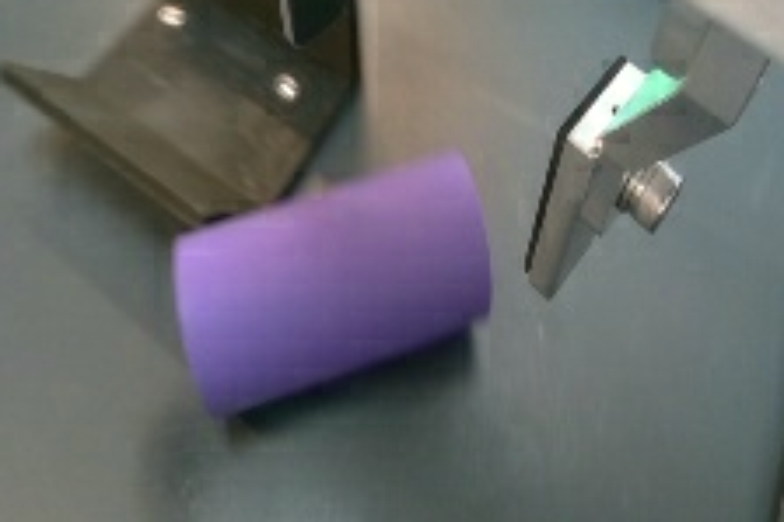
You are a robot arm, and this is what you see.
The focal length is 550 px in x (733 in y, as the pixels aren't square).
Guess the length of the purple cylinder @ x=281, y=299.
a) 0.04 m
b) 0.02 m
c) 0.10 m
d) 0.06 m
c)
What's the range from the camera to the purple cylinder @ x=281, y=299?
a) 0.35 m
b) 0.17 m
b)
